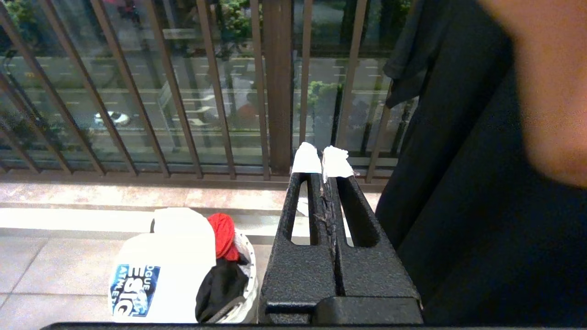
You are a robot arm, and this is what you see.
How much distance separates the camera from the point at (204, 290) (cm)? 83.9
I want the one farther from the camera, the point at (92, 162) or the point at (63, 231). point at (63, 231)
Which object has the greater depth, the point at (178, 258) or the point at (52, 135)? point at (52, 135)
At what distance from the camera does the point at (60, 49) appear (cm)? 80.9
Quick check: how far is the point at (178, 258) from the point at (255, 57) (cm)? 60.6
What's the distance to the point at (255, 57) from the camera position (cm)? 81.1
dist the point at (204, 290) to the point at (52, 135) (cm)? 77.9
